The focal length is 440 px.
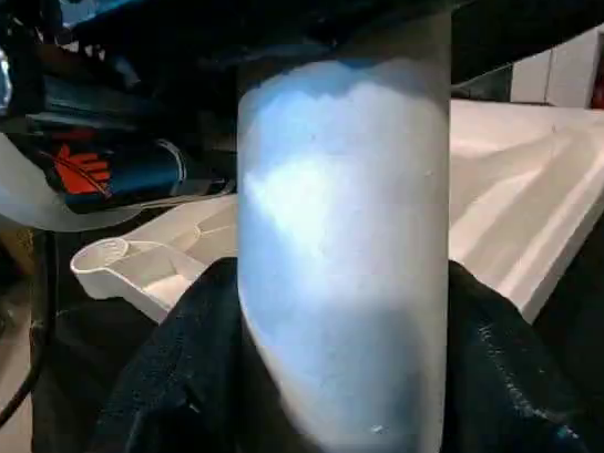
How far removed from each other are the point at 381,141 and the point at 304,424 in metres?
0.054

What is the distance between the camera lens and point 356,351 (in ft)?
0.257

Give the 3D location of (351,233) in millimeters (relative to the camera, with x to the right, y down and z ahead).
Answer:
(9, 1, 78)

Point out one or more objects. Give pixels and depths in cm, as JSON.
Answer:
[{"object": "leg", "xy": [346, 251], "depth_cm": 7.9}]

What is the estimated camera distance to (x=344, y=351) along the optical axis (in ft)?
0.257

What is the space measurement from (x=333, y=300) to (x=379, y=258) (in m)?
0.011

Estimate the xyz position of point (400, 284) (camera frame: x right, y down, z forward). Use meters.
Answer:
(0.018, 0.011, 0.080)

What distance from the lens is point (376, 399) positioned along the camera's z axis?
3.10 inches

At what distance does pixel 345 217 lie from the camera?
0.257 ft

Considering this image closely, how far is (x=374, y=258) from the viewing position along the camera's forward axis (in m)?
0.079

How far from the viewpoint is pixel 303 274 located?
8.1 centimetres

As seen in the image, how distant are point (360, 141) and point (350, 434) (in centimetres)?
5.4

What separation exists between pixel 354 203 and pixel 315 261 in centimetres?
1.3

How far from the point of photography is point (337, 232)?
79mm

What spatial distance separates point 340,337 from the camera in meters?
0.079
